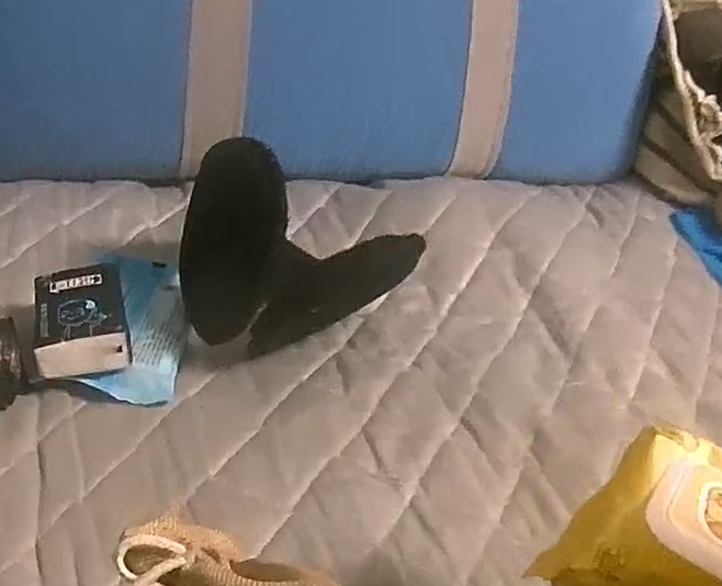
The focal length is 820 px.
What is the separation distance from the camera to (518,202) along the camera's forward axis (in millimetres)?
643

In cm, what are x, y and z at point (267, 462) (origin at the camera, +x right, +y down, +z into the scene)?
(-4.6, 8.3, 39.2)

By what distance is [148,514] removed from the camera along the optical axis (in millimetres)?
350

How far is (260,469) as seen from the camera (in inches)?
15.25

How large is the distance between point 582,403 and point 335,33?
324 mm

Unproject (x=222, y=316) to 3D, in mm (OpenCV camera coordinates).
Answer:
(-74, 12, 433)

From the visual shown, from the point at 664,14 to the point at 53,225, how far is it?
1.821 feet

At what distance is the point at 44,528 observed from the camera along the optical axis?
331 mm

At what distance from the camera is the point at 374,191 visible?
622 mm

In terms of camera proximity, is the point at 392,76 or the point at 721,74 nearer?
the point at 392,76

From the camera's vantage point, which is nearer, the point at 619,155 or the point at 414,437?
the point at 414,437

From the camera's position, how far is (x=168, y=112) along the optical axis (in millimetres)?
577

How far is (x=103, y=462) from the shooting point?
1.221ft

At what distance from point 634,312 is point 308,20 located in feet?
1.041

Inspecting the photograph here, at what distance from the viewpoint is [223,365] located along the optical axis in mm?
453

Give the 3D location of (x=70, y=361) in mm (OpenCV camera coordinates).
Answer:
(-149, 32, 399)

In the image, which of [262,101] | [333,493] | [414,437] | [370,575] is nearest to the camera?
[370,575]

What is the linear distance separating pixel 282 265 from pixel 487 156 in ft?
1.024

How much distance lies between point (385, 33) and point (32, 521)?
43.7cm

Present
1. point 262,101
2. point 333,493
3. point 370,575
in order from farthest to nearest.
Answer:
point 262,101 > point 333,493 > point 370,575

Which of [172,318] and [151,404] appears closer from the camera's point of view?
[151,404]

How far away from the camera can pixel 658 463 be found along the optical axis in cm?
24.2

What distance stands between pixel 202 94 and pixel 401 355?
248mm
